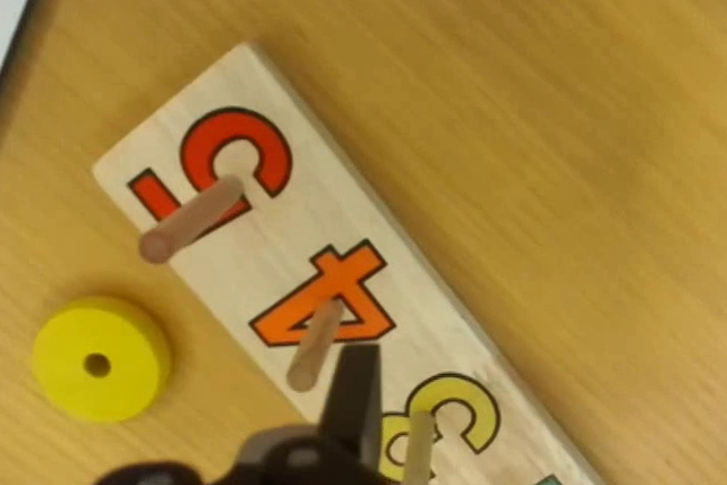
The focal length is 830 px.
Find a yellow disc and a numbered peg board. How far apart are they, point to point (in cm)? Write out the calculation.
Yellow disc: pixel (101, 347), depth ≈ 23.0 cm
Numbered peg board: pixel (307, 245), depth ≈ 21.6 cm
Gap in the image plane ≈ 6.6 cm
Depth gap = 23.0 − 21.6 = 1.4 cm
Total distance = √(gap in the image plane² + depth gap²) = √(6.6² + 1.4²) = 6.7 cm
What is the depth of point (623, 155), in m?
0.217
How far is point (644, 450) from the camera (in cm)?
24.6
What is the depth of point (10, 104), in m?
0.218
